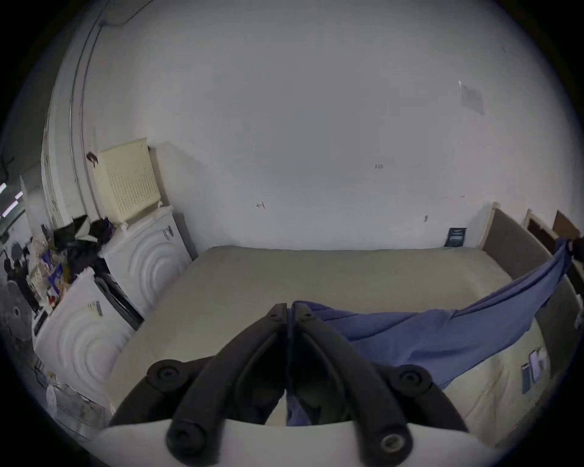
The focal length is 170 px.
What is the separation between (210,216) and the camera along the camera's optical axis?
1.057 metres

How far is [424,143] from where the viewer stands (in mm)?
624

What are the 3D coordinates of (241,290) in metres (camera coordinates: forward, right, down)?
(0.746, -0.232, 0.258)

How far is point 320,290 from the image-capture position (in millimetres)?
709

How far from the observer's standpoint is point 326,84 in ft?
1.931

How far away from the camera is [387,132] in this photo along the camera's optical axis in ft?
2.130

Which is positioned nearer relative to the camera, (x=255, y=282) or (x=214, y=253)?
(x=255, y=282)

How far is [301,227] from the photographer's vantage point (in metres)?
0.976

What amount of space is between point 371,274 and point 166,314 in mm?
990

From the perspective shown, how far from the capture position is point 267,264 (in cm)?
90.6

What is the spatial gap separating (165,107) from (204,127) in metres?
0.399

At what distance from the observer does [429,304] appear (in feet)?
1.738

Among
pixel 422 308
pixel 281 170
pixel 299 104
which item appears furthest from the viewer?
pixel 281 170

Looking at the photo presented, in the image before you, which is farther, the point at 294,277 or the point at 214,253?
the point at 214,253

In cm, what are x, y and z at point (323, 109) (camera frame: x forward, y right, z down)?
(65.8, 14.4, -57.9)

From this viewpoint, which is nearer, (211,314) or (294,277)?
(211,314)

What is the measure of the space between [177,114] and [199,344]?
48.23 inches

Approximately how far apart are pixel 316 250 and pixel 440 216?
79.4cm

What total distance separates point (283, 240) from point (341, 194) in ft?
1.409

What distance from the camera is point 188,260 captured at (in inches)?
42.91

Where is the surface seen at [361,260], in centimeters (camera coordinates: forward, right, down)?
(85.4, 36.4, 13.7)

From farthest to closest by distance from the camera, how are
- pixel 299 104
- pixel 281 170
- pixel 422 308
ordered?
pixel 281 170 → pixel 299 104 → pixel 422 308

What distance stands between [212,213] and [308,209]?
615 millimetres
